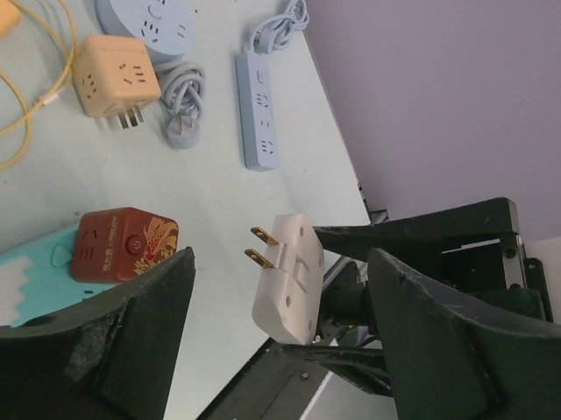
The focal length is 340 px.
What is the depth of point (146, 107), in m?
0.349
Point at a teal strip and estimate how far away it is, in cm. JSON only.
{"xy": [35, 271], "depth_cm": 24.4}
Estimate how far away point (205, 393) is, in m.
0.380
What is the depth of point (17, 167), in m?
0.282
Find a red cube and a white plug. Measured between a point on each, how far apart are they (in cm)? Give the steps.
Red cube: pixel (123, 243), depth ≈ 24.6 cm
White plug: pixel (285, 276), depth ≈ 16.7 cm
Offset across the image ≈ 11.7 cm
Depth offset = 24.6 − 16.7 = 7.9 cm
Distance = √(offset across the image² + depth offset²) = √(11.7² + 7.9²) = 14.1 cm
